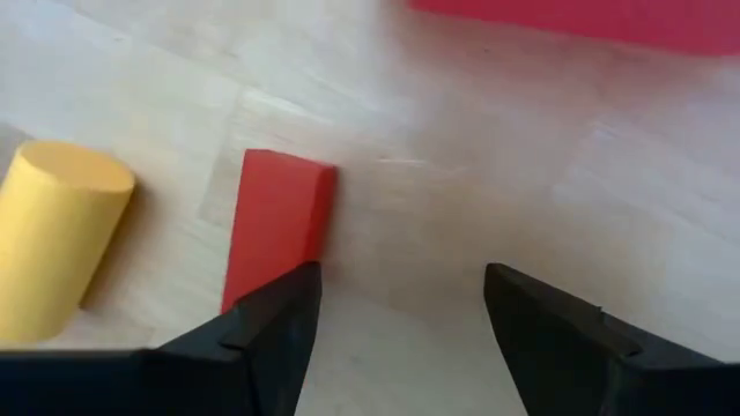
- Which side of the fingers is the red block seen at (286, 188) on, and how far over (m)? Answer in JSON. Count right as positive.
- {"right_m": -0.036}
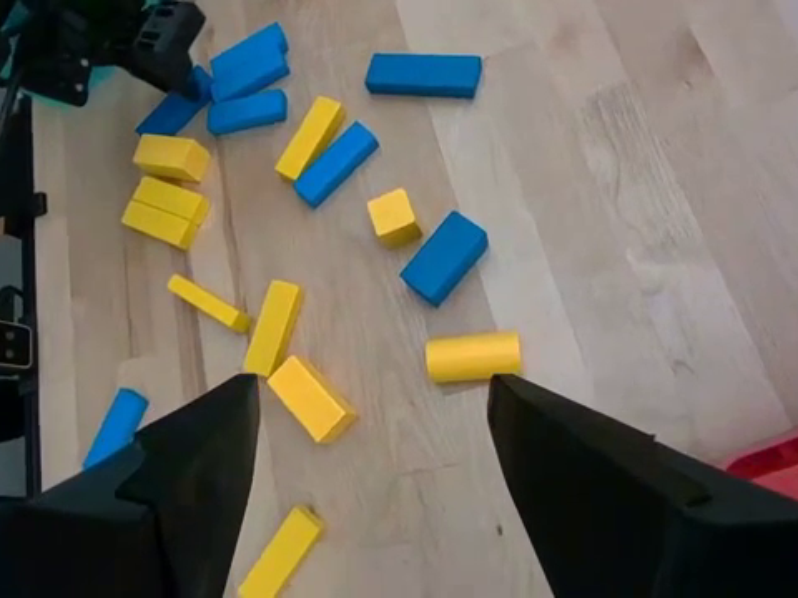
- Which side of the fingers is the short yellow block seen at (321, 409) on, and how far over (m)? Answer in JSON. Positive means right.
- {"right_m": -0.017}
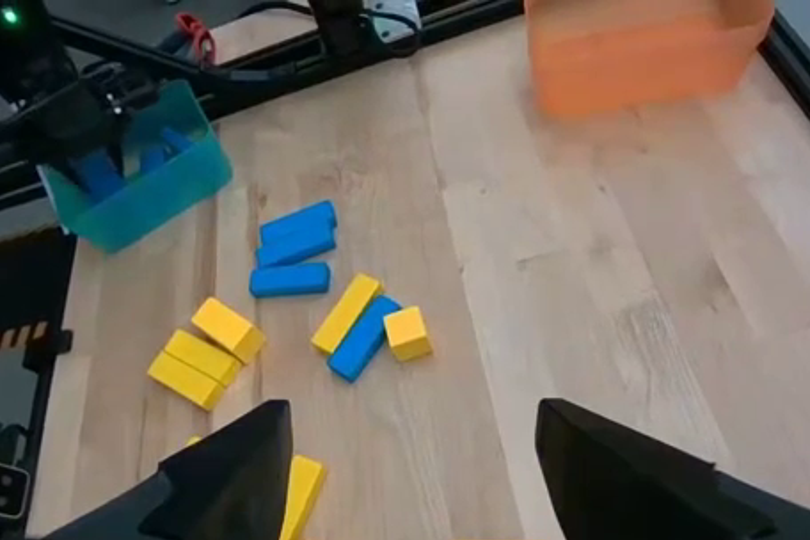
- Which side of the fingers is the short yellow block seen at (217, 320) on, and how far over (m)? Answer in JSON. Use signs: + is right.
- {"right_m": -0.141}
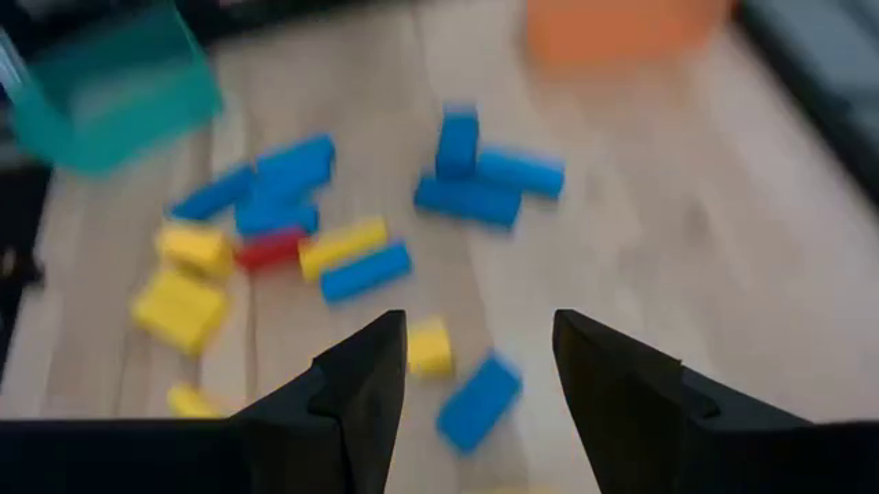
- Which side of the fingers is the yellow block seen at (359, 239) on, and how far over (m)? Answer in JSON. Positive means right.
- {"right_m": -0.079}
